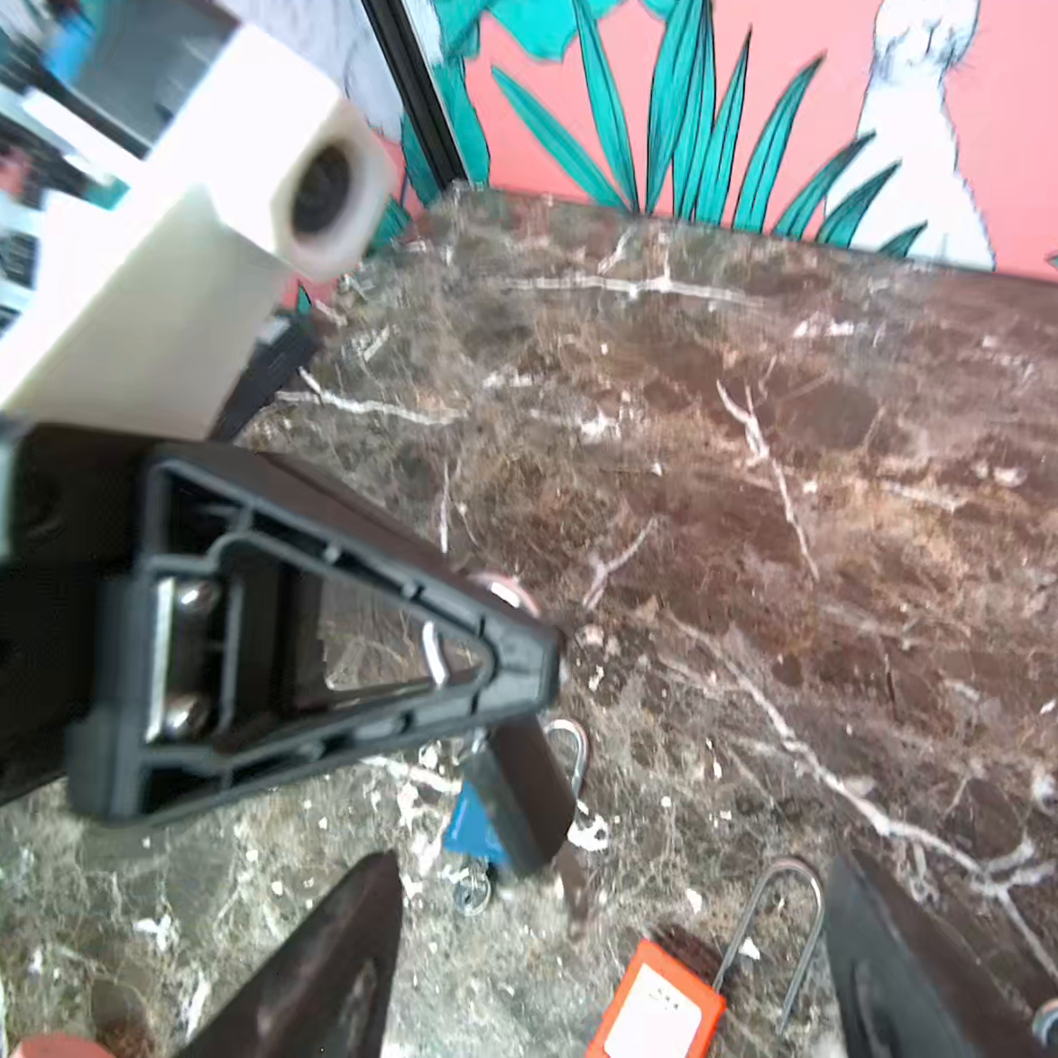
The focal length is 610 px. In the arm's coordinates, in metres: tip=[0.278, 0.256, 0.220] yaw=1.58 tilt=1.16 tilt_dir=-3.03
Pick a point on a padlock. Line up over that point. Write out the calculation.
Padlock: at (666, 1010)
Where the gripper would land: (707, 990)
Gap right in the picture ≈ -0.016 m
Gap up in the picture ≈ -0.006 m
Picture right, in the arm's axes = (cos(yaw), sin(yaw)) = (cos(1.58), sin(1.58)) = (-0.009, 1.000)
Picture up, in the arm's axes = (-sin(yaw), cos(yaw)) = (-1.000, -0.009)
Move = gap right × picture right + gap up × picture up = -0.016 × (-0.009, 1.000) + (-0.006) × (-1.000, -0.009) = (0.006, -0.016) m
New position = tip + move = (0.278, 0.256) + (0.006, -0.016) = (0.284, 0.240) m
Length of the move = √(0.006² + (-0.016)²) = 0.017 m
Lined up to begin with (within 0.02 m)? 0.017 < 0.02, so yes
